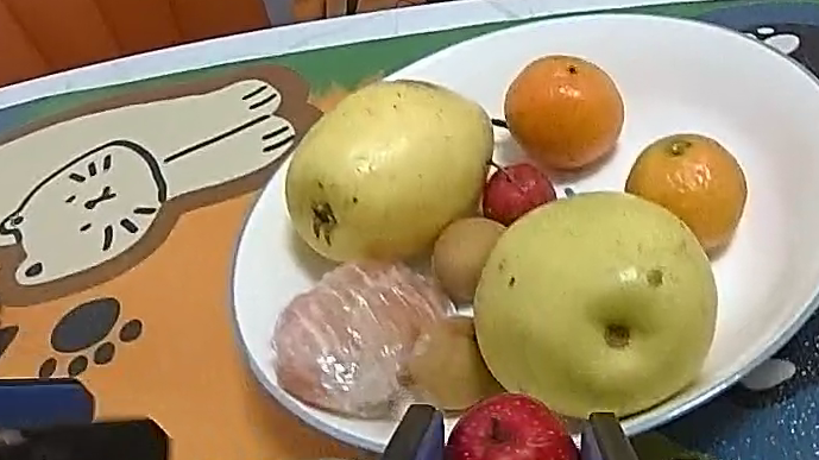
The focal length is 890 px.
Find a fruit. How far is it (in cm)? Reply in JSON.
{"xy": [599, 285], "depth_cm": 20.5}
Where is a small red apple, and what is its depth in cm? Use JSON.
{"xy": [506, 452], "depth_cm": 12.8}
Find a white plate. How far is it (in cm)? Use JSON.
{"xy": [685, 76], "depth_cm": 32.8}
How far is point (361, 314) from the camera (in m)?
0.26
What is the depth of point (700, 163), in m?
0.27
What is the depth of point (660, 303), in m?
0.20
